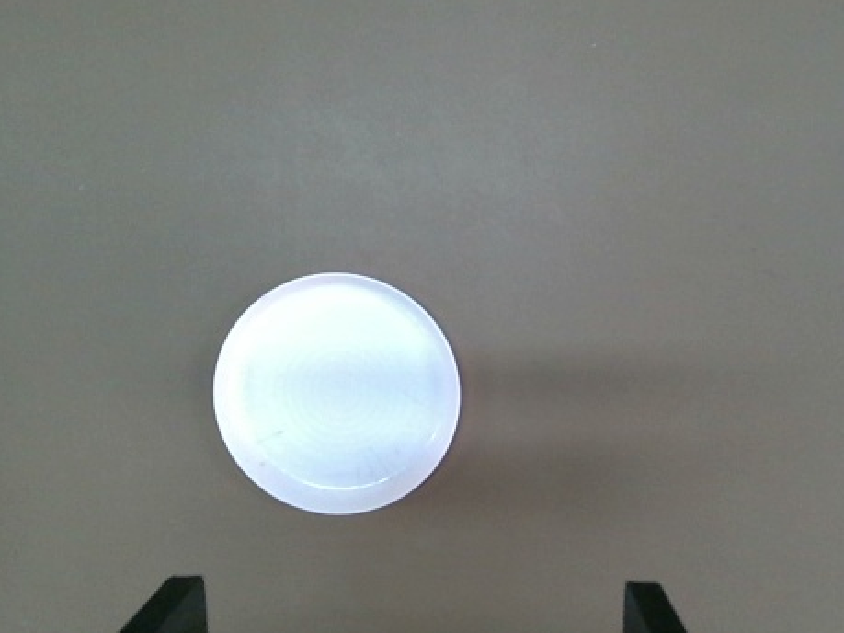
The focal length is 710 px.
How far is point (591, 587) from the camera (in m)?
0.57
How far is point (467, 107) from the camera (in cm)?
53.4
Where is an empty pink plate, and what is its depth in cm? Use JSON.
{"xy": [337, 394], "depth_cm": 54.9}
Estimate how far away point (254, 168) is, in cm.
53.4
